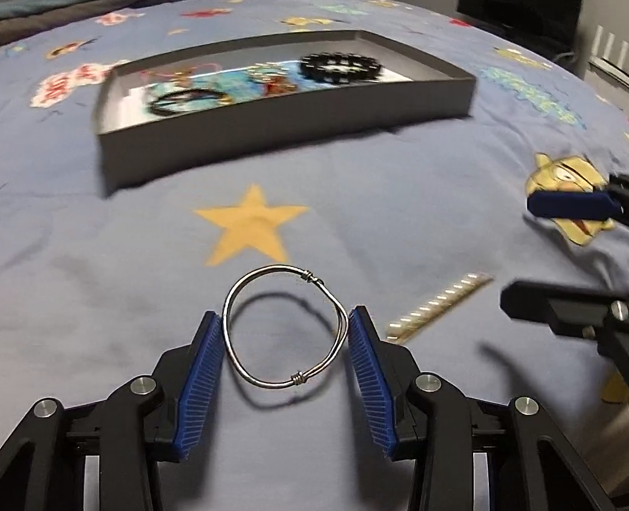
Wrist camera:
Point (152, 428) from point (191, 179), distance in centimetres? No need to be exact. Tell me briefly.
Around 14 centimeters.
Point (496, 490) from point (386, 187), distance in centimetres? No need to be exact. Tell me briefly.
Around 16 centimeters.
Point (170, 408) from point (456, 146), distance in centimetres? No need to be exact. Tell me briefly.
Around 23 centimeters.
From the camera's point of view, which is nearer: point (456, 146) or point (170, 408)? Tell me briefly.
Point (170, 408) sits closer.
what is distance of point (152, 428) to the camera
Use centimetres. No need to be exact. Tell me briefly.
Looks like 6 centimeters.
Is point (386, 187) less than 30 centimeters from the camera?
yep
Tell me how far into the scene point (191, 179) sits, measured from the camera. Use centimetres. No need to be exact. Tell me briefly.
It's roughly 18 centimeters from the lens.
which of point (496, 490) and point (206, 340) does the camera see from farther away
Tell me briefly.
Looks like point (206, 340).
